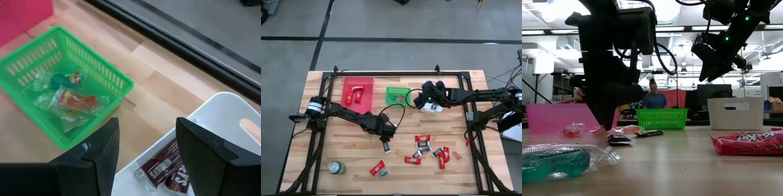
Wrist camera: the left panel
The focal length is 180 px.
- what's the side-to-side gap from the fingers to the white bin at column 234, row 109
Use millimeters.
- right by 104 millimeters
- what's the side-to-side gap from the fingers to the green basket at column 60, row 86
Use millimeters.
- left by 119 millimeters
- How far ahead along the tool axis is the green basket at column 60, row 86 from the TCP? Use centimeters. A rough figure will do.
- about 15 centimeters
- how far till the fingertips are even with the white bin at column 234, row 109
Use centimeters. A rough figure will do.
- about 9 centimeters
